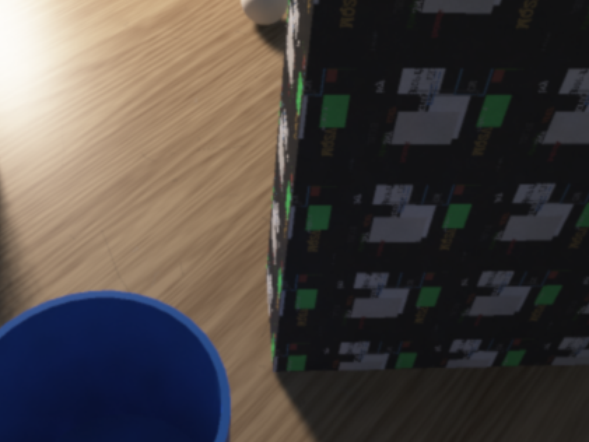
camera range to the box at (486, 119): 25.3 centimeters
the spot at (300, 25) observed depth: 24.5 centimeters
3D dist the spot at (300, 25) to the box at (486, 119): 6.7 centimeters
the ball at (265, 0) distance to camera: 52.0 centimeters
